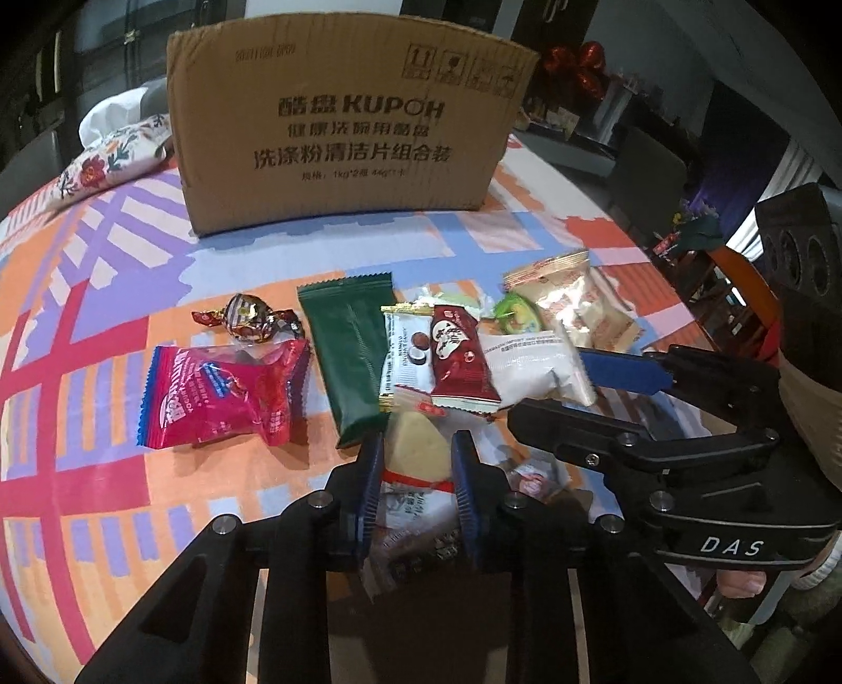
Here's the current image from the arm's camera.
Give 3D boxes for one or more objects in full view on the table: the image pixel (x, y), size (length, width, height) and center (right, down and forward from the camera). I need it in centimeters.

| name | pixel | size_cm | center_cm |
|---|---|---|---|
| brown wrapped candy | [246, 317] | [6.4, 1.8, 1.9] | [-9.0, -1.1, 14.6] |

